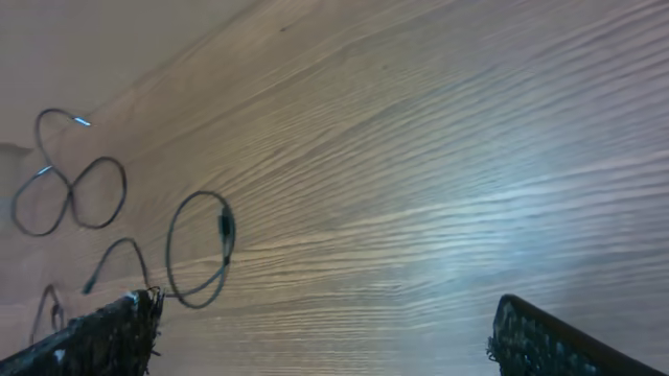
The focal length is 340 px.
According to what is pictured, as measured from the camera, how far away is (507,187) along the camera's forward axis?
30.8 centimetres

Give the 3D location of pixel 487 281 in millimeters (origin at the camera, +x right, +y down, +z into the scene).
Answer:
(140, 85, 302)

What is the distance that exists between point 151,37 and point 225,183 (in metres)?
0.302

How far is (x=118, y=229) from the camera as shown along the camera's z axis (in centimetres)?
60.7

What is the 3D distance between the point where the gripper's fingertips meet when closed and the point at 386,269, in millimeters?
266

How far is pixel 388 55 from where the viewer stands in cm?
39.5

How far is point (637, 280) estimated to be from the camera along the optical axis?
9.95 inches

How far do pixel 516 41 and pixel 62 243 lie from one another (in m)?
0.874

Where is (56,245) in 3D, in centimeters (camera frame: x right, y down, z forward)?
(-58.3, 12.7, 71.2)

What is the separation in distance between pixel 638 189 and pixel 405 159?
0.192 meters

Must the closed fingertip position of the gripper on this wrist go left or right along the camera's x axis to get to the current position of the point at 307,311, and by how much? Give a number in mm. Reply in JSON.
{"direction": "left", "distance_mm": 27}

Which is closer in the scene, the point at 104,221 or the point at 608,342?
the point at 608,342

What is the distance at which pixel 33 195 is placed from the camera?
2.671 ft

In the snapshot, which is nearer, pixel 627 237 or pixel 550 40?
pixel 627 237

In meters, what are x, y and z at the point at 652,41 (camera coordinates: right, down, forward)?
(0.261, -0.118, 0.274)

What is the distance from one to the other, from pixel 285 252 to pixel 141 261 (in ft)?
0.974

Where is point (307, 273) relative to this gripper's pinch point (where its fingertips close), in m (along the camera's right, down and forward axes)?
(-0.027, 0.067, 0.301)

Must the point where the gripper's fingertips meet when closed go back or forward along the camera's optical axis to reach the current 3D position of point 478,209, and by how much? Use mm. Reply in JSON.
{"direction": "forward", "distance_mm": 222}

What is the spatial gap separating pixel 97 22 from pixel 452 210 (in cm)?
59.8

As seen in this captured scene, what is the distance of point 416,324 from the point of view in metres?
0.325

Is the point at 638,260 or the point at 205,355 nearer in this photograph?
the point at 638,260

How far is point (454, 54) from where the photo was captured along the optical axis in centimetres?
35.5

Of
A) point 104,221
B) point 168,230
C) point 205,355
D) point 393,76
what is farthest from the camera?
point 104,221

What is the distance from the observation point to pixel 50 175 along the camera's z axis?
788 millimetres

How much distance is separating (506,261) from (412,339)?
0.378ft

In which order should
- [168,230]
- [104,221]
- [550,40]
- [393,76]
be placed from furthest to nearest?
[104,221]
[168,230]
[393,76]
[550,40]

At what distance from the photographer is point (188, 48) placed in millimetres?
599
